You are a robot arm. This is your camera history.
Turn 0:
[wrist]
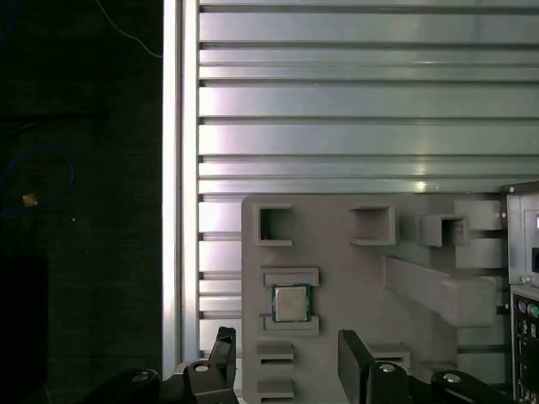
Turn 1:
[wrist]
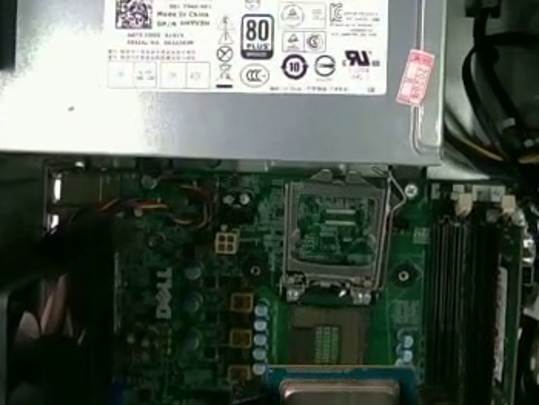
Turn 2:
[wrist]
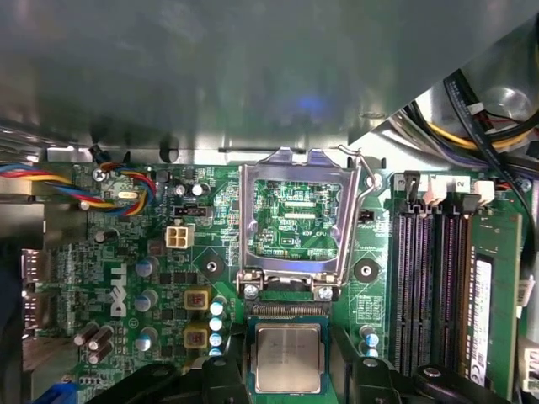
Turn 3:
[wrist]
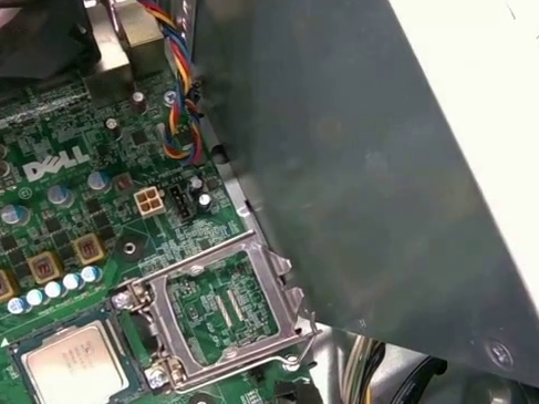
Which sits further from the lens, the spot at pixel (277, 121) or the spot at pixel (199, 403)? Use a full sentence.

Of the spot at pixel (199, 403) and the spot at pixel (277, 121), the more distant from the viewpoint is the spot at pixel (199, 403).

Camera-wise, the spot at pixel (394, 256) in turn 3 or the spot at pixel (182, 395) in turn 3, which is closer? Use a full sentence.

Of the spot at pixel (394, 256) in turn 3 and the spot at pixel (182, 395) in turn 3, the one in front from the camera's view is the spot at pixel (394, 256) in turn 3.

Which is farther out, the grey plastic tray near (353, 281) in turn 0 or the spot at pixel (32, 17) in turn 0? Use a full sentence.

Comparing how far the grey plastic tray near (353, 281) in turn 0 and the spot at pixel (32, 17) in turn 0 are from the camera, the farther is the spot at pixel (32, 17) in turn 0.

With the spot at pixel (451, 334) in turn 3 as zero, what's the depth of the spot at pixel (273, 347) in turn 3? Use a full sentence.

The additional distance from the camera to the spot at pixel (273, 347) in turn 3, beyond the spot at pixel (451, 334) in turn 3, is 8.1 centimeters.

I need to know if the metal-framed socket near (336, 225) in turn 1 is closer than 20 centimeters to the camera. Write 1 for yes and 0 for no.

0

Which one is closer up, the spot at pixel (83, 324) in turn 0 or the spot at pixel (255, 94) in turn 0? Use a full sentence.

Of the two, the spot at pixel (83, 324) in turn 0 and the spot at pixel (255, 94) in turn 0, the one nearest the camera is the spot at pixel (255, 94) in turn 0.

